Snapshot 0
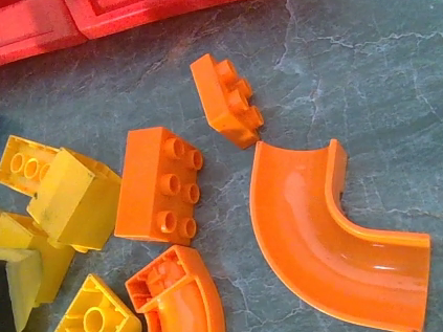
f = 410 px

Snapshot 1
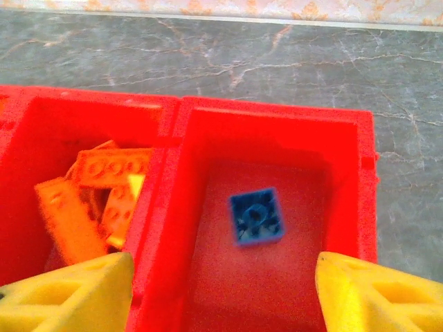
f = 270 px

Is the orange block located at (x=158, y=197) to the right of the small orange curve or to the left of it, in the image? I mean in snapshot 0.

left

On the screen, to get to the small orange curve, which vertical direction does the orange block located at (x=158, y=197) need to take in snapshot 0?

down

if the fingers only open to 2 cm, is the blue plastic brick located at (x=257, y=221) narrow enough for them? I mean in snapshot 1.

no

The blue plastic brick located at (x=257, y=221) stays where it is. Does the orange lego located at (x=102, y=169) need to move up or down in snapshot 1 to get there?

down

